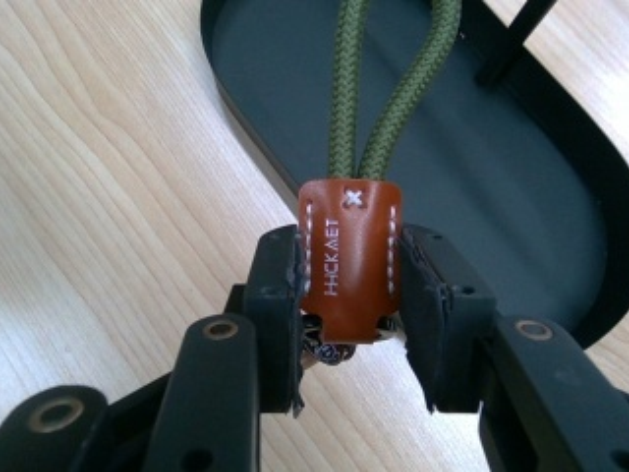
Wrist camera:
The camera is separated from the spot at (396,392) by 9.0 inches.
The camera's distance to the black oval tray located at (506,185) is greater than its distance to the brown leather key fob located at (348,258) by 6.2 inches.
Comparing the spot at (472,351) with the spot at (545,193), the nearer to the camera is the spot at (472,351).
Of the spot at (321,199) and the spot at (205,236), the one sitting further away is the spot at (205,236).
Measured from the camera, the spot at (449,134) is 10.3 inches away.
